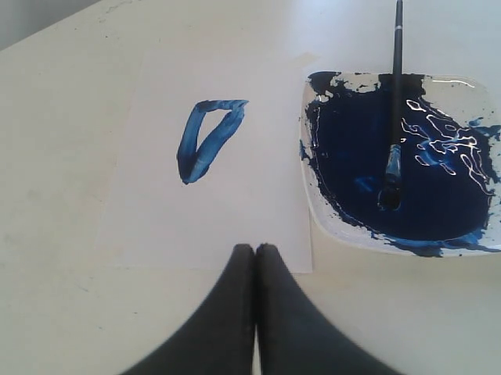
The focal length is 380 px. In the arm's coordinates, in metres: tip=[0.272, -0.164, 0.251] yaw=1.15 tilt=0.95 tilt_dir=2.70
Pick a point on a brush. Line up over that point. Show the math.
Brush: at (388, 201)
Going straight down, the gripper lands at: (244, 372)
Offset right in the image ≈ 0.146 m
Offset up in the image ≈ 0.155 m
Image right, in the arm's axes = (cos(yaw), sin(yaw)) = (cos(1.15), sin(1.15)) = (0.408, 0.913)
Image up, in the arm's axes = (-sin(yaw), cos(yaw)) = (-0.913, 0.408)
Move = offset right × image right + offset up × image up = 0.146 × (0.408, 0.913) + 0.155 × (-0.913, 0.408) = (-0.082, 0.197) m
Goal = tip + move = (0.272, -0.164) + (-0.082, 0.197) = (0.190, 0.033) m
Length of the move = √((-0.082)² + 0.197²) = 0.213 m
Lined up to begin with (within 0.02 m)? 0.213 ≥ 0.02, so no
